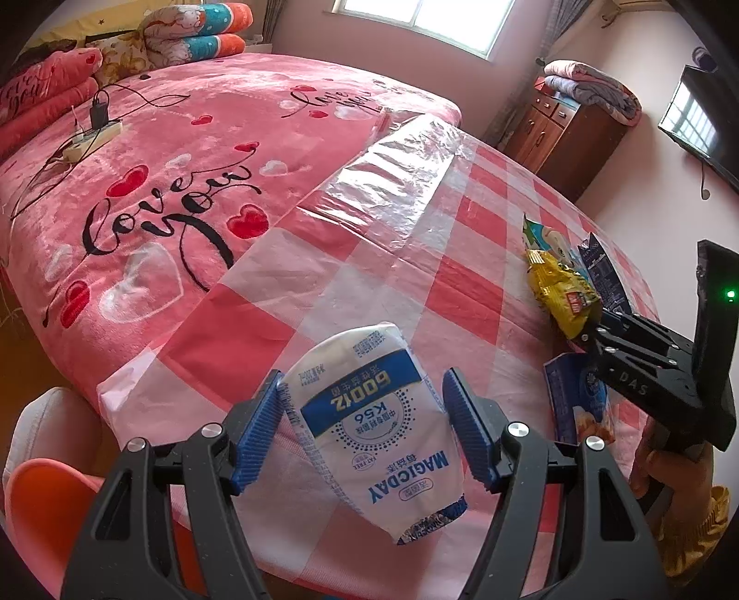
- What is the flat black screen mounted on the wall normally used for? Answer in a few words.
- Watching TV programmes
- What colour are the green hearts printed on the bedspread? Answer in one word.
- Red
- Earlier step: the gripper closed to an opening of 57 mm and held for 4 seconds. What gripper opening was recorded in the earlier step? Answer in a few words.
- 57 mm
- If I'm looking through this camera, how far away is the pink bed at column 162, row 185?
- I'd say 316mm.
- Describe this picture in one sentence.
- A gripper's two jaws are on either side of a white and blue package above a table with a checked cloth, with a bed, a window and a second hand-held gripper also in view.
